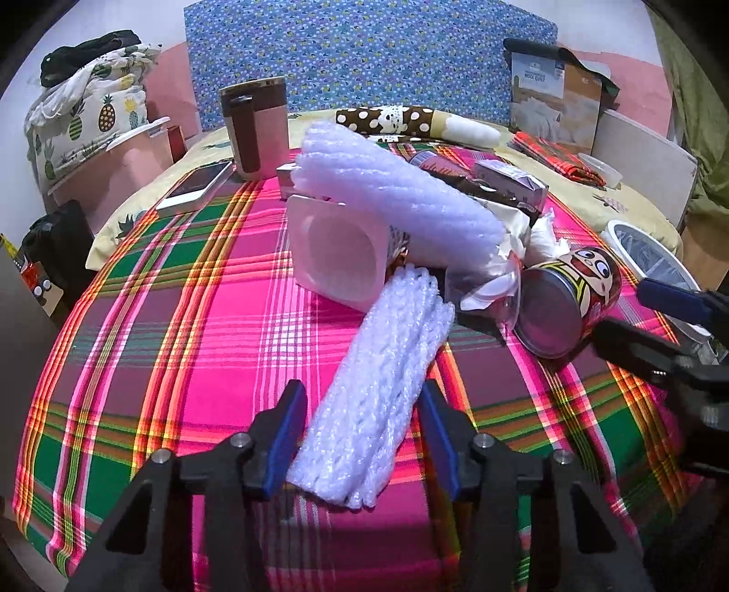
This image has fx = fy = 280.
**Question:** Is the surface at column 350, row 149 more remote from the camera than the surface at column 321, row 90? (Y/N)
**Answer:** N.

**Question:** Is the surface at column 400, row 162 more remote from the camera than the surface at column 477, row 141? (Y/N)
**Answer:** N.

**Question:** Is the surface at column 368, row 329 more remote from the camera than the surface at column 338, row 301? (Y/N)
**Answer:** N.

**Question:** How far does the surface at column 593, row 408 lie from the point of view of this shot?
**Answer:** 11.0 cm.

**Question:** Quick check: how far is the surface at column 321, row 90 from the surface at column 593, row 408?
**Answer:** 144.9 cm.

